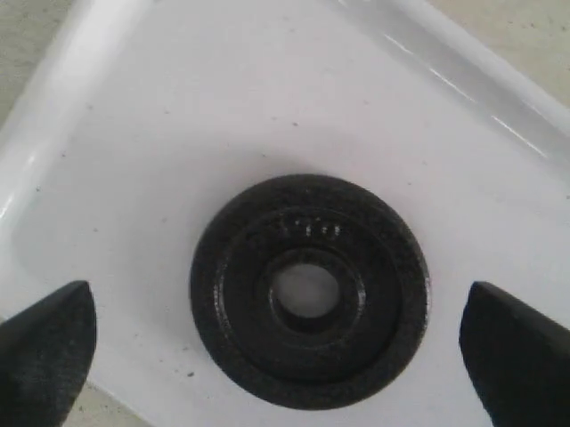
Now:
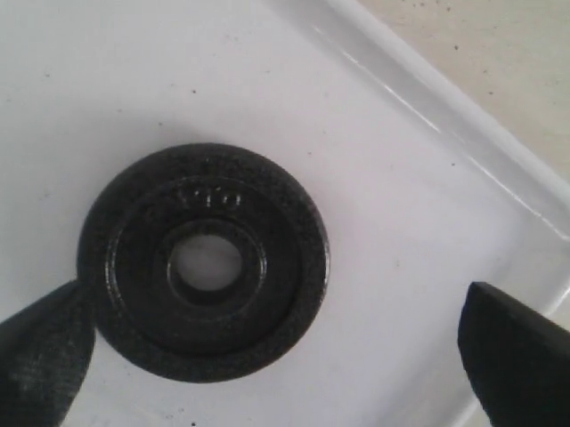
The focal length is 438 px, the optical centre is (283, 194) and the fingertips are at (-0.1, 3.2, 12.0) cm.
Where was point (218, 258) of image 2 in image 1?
[317, 286]
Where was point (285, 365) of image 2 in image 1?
[384, 399]
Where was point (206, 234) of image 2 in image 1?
[305, 262]
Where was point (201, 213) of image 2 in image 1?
[301, 242]
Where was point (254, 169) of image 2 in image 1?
[353, 201]
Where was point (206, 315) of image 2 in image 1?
[305, 342]
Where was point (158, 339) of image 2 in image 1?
[260, 362]
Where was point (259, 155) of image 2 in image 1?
[359, 186]
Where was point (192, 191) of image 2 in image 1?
[293, 221]
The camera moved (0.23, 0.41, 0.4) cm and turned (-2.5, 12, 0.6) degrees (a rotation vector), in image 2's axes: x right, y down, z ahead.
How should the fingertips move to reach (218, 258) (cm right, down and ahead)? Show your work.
Same point in image 1: (317, 286)
Lens distortion: small
Corrected for the turn = (317, 286) rotated by (2.5, -12, -0.6) degrees = (226, 267)
Parallax in y = 267 - 258 = 9 px, too small to triangulate
Estimated depth ~ 17.4 cm
Right of the camera = (x - centre x) * depth / focal length = (218 - 283) * 17.4 / 438 = -2.6 cm
Down from the camera = (y - centre y) * depth / focal length = (258 - 194) * 17.4 / 438 = 2.5 cm
From the fingertips = (right, down, depth) - fingertips = (-2.6, 2.5, 17.4) - (-0.1, 3.2, 12.0) = (-2.5, -0.7, 5.4) cm
Is that point where the fingertips would close? no
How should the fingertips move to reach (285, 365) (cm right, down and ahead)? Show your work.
Same point in image 1: (384, 399)
Lens distortion: small
Corrected for the turn = (384, 399) rotated by (2.5, -12, -0.6) degrees = (291, 371)
Parallax in x = 291 - 285 = 6 px, too small to triangulate
Estimated depth ~ 18.9 cm
Right of the camera = (x - centre x) * depth / focal length = (285 - 283) * 18.9 / 438 = 0.1 cm
Down from the camera = (y - centre y) * depth / focal length = (365 - 194) * 18.9 / 438 = 7.4 cm
From the fingertips = (right, down, depth) - fingertips = (0.1, 7.4, 18.9) - (-0.1, 3.2, 12.0) = (0.2, 4.2, 6.9) cm
Is that point where the fingertips would close? no
